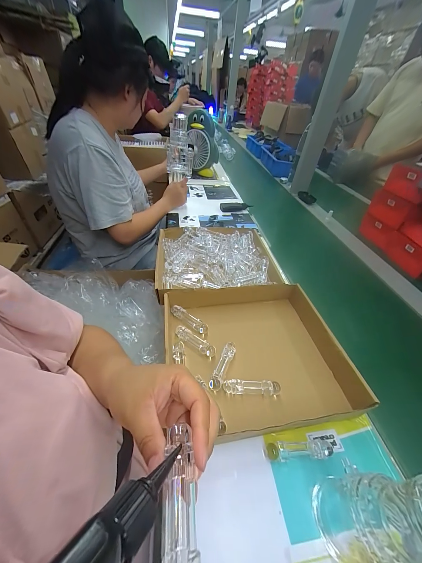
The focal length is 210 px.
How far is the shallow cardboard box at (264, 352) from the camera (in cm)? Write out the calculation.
Endpoints: (166, 361), (352, 361)
True span ~ 35.6 cm
Apparent span = 352 - 166 = 186 px
Depth = focal length * true span / apparent span = 210 * 35.6 / 186 = 40.2 cm
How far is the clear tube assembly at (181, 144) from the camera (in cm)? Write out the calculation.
Endpoints: (179, 113), (179, 181)
True span ~ 25.2 cm
Apparent span = 181 - 113 = 68 px
Depth = focal length * true span / apparent span = 210 * 25.2 / 68 = 77.8 cm
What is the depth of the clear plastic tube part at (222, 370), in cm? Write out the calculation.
Endpoints: (232, 342), (212, 391)
True span ~ 9.6 cm
Apparent span = sqrt((232 - 212)**2 + (391 - 342)**2) = 53 px
Depth = focal length * true span / apparent span = 210 * 9.6 / 53 = 38.0 cm
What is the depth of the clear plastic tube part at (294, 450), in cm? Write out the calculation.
Endpoints: (265, 451), (333, 448)
True span ~ 9.8 cm
Apparent span = sqrt((333 - 265)**2 + (451 - 448)**2) = 68 px
Depth = focal length * true span / apparent span = 210 * 9.8 / 68 = 30.3 cm
